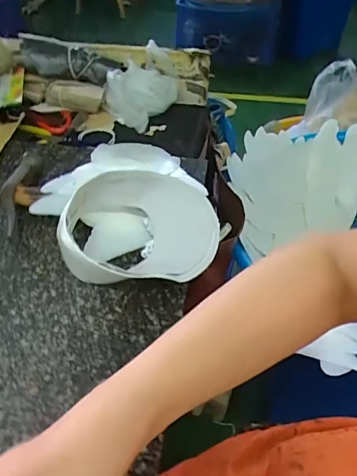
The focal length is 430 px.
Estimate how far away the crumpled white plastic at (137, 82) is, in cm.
64.3
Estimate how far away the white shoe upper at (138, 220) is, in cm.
43.8
